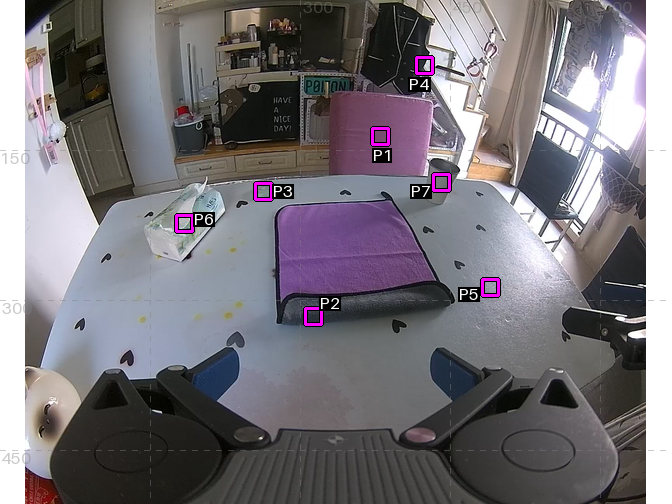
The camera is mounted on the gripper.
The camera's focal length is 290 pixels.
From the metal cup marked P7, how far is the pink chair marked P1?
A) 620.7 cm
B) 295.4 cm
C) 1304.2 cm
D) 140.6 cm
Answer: D) 140.6 cm
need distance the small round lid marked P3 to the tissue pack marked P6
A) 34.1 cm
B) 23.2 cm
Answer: B) 23.2 cm
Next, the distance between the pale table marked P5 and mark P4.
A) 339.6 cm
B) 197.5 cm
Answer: B) 197.5 cm
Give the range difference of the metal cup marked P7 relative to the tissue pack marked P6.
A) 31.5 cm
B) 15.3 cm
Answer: B) 15.3 cm
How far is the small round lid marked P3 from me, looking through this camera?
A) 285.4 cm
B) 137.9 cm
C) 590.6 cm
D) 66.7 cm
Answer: D) 66.7 cm
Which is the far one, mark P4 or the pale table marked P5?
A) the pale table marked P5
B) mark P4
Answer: B) mark P4
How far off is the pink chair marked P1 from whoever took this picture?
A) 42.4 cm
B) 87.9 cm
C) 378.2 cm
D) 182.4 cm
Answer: D) 182.4 cm
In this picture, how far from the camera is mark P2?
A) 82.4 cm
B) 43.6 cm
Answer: B) 43.6 cm
